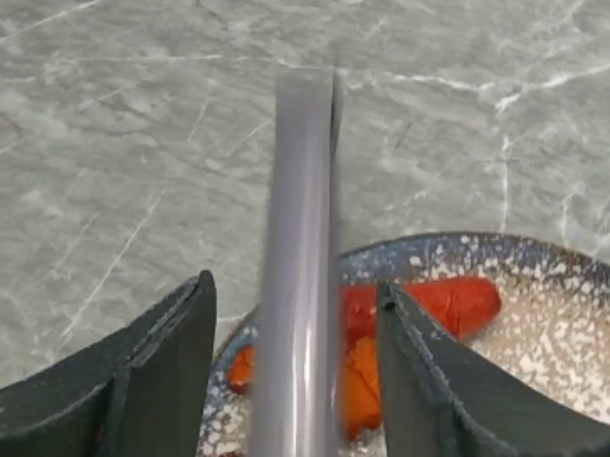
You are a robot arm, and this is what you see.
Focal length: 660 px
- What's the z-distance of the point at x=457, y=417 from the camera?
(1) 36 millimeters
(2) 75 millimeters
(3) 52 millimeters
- (2)
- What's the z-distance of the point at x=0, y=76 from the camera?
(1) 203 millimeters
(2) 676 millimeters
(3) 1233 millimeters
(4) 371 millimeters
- (4)
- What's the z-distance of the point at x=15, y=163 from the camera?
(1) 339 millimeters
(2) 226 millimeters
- (1)
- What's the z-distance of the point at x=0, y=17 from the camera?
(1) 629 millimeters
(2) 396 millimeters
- (2)
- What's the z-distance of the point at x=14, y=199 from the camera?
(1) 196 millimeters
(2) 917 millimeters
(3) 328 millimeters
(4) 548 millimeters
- (3)
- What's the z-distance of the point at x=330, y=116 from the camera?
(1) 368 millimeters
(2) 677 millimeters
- (1)
